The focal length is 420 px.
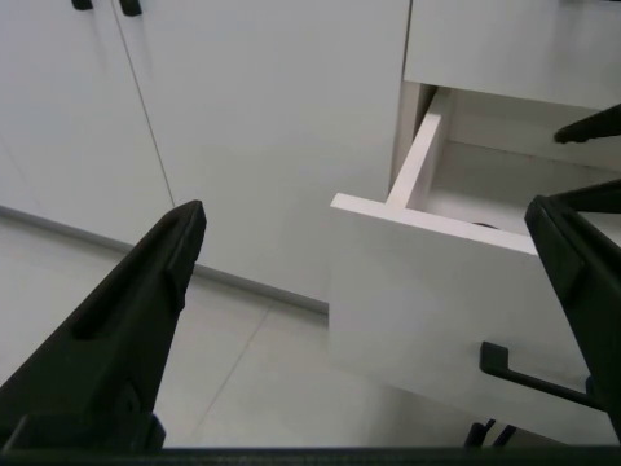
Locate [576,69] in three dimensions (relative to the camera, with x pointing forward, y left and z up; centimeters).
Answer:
(39.4, -25.6, 15.8)

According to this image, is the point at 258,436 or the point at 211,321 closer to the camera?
the point at 258,436

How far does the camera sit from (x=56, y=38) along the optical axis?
2.008 ft

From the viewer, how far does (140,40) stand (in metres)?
0.56

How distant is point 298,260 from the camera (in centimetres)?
70.0

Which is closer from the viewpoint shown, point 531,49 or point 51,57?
point 531,49

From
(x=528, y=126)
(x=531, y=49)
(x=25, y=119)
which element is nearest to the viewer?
(x=531, y=49)

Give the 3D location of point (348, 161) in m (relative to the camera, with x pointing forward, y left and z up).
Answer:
(0.551, -0.049, 0.093)

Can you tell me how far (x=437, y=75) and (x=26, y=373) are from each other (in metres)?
0.46

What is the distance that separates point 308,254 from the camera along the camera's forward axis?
68.1cm

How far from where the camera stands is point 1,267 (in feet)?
3.07

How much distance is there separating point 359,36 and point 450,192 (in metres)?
0.25

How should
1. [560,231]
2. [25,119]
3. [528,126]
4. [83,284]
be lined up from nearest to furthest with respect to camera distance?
[560,231], [528,126], [25,119], [83,284]

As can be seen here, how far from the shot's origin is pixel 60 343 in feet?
0.26

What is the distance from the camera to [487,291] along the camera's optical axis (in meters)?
0.30

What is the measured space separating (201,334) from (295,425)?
24.9cm

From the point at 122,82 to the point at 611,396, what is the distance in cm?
66.8

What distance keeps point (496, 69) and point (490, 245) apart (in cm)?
23.6

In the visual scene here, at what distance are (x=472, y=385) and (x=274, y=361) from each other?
0.44 m

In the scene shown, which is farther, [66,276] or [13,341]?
[66,276]

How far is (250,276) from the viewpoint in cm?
77.0

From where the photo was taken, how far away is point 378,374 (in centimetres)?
41.0

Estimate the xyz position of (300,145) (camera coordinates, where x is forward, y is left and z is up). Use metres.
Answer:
(0.564, 0.013, 0.115)
